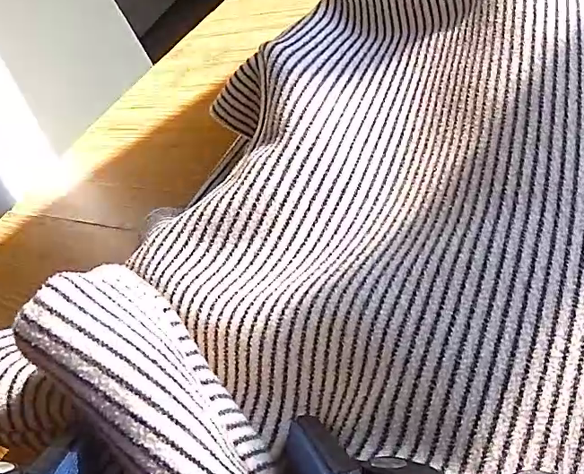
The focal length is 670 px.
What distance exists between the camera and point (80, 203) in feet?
1.184

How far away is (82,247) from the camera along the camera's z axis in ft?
1.064

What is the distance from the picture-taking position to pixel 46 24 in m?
0.784

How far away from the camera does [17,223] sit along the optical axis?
378 millimetres

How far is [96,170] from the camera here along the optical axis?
38.4cm
